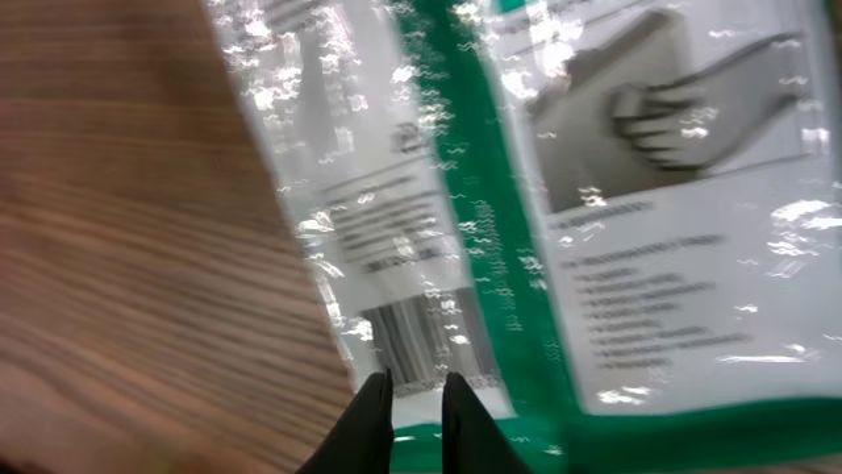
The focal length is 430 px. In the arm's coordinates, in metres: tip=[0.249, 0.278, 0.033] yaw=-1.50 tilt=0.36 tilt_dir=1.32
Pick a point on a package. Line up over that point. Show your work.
Package: pixel (390, 166)
Spot straight below the gripper: (463, 307)
Error right in the picture ≈ -0.025 m
Error up in the picture ≈ 0.043 m
Picture right, in the arm's axes = (cos(yaw), sin(yaw)) = (cos(-1.50), sin(-1.50)) = (0.071, -0.997)
Picture up, in the arm's axes = (-sin(yaw), cos(yaw)) = (0.997, 0.071)
Move = error right · picture right + error up · picture up = -0.025 · (0.071, -0.997) + 0.043 · (0.997, 0.071) = (0.041, 0.028) m
Target = tip + move = (0.249, 0.278) + (0.041, 0.028) = (0.290, 0.306) m
Length of the move = √(0.041² + 0.028²) = 0.050 m
Lined up to begin with (within 0.02 m)? 0.050 ≥ 0.02, so no
